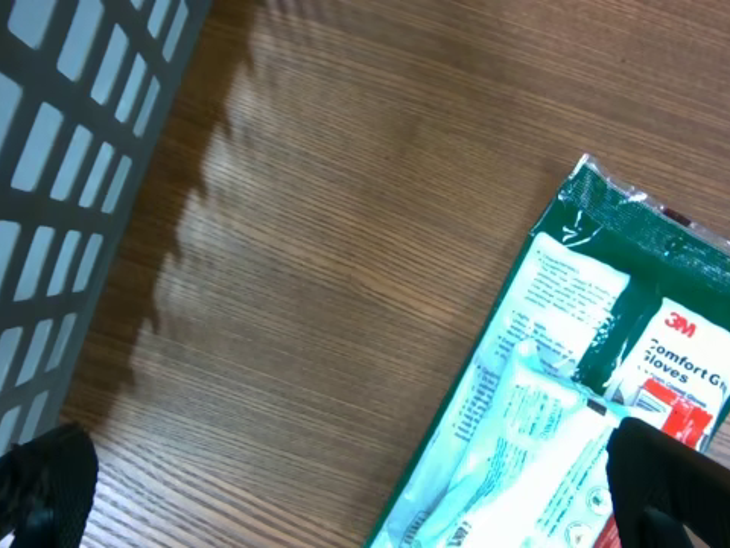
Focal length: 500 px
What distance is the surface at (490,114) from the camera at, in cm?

27.1 cm

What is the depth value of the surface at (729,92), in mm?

276 mm

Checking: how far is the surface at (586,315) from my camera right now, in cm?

25.7 cm

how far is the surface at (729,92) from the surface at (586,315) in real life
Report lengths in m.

0.152 m

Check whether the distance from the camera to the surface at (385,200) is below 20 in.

yes

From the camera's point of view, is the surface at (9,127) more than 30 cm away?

no

